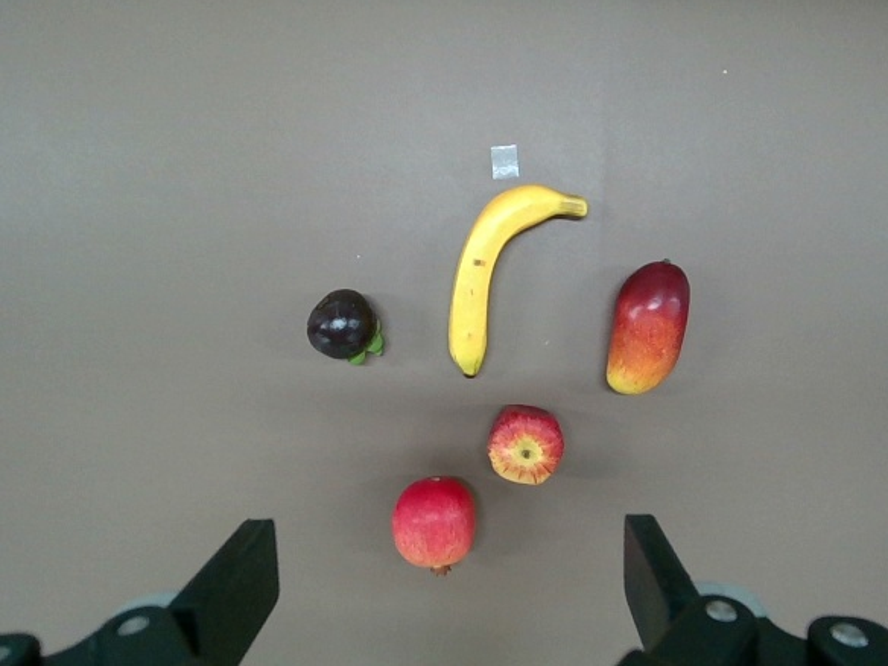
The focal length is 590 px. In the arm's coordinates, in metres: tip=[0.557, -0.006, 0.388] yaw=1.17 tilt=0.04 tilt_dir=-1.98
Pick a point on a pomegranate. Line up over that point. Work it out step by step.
Pomegranate: at (434, 523)
Spot straight below the gripper: (499, 336)
Offset right in the picture ≈ -0.057 m
Offset up in the picture ≈ -0.153 m
Picture right, in the arm's axes = (cos(yaw), sin(yaw)) = (cos(1.17), sin(1.17)) = (0.390, 0.921)
Picture up, in the arm's axes = (-sin(yaw), cos(yaw)) = (-0.921, 0.390)
Move = offset right × picture right + offset up × picture up = -0.057 × (0.390, 0.921) + (-0.153) × (-0.921, 0.390) = (0.119, -0.112) m
Goal = tip + move = (0.557, -0.006) + (0.119, -0.112) = (0.676, -0.118) m
Distance to move = √(0.119² + (-0.112)²) = 0.163 m
Lined up before the move (within 0.02 m)? 0.163 ≥ 0.02, so no
